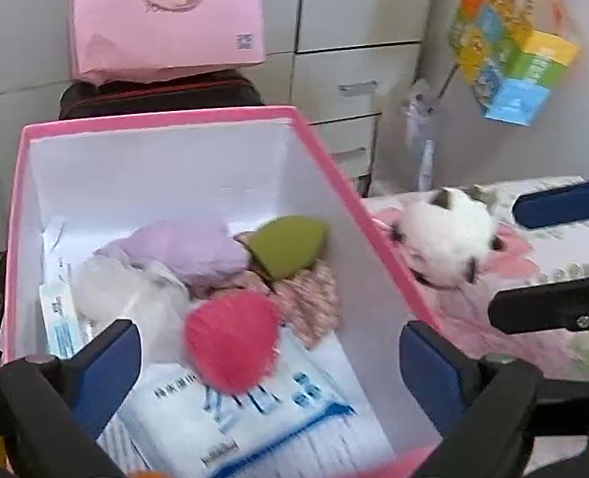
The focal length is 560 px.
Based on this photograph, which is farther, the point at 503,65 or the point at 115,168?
the point at 503,65

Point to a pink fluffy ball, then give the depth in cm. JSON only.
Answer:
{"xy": [232, 337], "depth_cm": 31.5}

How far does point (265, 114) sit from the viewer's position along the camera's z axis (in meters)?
0.41

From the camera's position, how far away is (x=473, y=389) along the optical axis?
0.11 metres

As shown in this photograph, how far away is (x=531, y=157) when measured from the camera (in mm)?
1020

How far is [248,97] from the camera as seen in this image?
36.95 inches

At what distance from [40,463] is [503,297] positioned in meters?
0.17

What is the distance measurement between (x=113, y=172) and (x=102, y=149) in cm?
2.2

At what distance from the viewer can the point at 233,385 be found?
12.30 inches

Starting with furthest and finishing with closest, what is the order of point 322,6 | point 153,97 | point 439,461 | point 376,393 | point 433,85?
point 433,85 → point 322,6 → point 153,97 → point 376,393 → point 439,461

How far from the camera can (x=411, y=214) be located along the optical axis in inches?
16.79

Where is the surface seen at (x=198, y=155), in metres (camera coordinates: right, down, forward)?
(-0.072, -0.062, 0.414)

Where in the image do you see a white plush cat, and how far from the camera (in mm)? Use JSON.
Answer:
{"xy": [447, 232], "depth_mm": 415}

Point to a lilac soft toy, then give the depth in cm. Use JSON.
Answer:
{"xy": [183, 247], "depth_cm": 35.7}

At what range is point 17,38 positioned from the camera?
33.55 inches

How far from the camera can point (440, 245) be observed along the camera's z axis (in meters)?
0.41

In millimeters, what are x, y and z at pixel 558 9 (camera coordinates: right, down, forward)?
(464, -388, 843)

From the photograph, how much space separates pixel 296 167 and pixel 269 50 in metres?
0.76

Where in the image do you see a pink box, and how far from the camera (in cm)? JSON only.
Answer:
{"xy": [337, 179], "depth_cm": 36.0}

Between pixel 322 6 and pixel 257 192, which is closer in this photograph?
pixel 257 192

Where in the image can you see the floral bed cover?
(560,270)

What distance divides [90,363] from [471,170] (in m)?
1.20

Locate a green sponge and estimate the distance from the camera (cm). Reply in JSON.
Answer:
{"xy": [286, 245], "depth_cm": 37.6}
